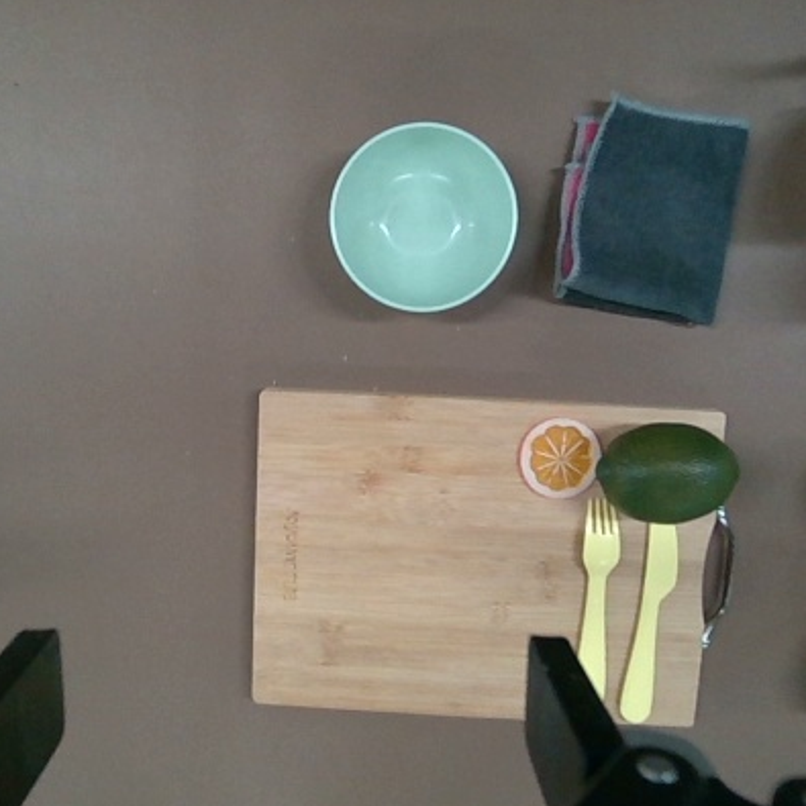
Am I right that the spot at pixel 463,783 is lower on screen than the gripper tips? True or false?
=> True.
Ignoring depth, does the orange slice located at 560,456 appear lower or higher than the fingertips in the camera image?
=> The orange slice located at 560,456 is higher in the camera image.
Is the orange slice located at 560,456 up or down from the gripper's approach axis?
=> Move the gripper down.
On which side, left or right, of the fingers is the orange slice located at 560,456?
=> Right, no doubt.
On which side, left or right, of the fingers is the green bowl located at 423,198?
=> Right, no doubt.
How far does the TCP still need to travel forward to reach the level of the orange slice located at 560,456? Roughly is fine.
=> Looks like 39 centimetres.
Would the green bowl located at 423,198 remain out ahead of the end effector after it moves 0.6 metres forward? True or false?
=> False
